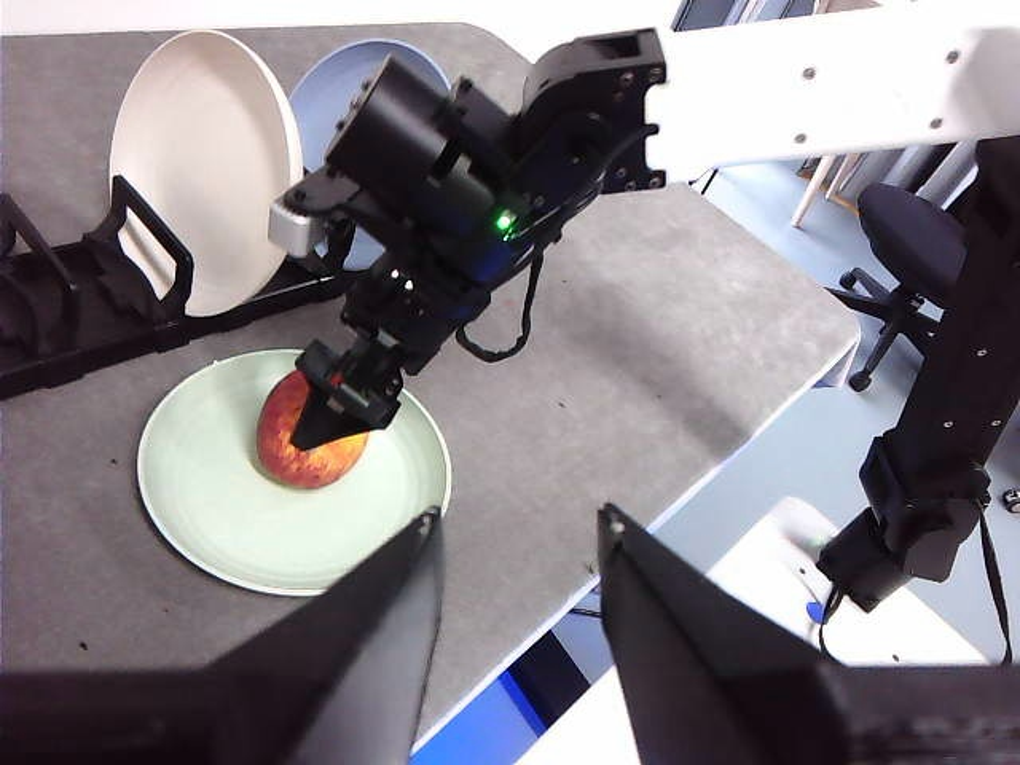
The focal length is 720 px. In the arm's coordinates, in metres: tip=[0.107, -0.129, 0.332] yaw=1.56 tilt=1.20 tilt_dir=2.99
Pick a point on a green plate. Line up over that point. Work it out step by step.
Green plate: pixel (209, 496)
Going straight down, the gripper lands: below the picture
Gap right in the picture ~ -0.103 m
Gap up in the picture ~ 0.220 m
Picture right, in the arm's axes = (cos(yaw), sin(yaw)) = (cos(1.56), sin(1.56)) = (0.011, 1.000)
Picture up, in the arm's axes = (-sin(yaw), cos(yaw)) = (-1.000, 0.011)
Move = gap right * picture right + gap up * picture up = -0.103 * (0.011, 1.000) + 0.220 * (-1.000, 0.011) = (-0.221, -0.101) m
Target = tip + move = (0.107, -0.129) + (-0.221, -0.101) = (-0.114, -0.230) m
Length of the move = sqrt((-0.221)**2 + (-0.101)**2) = 0.243 m
Already lined up (within 0.02 m)? 0.243 >= 0.02, so no
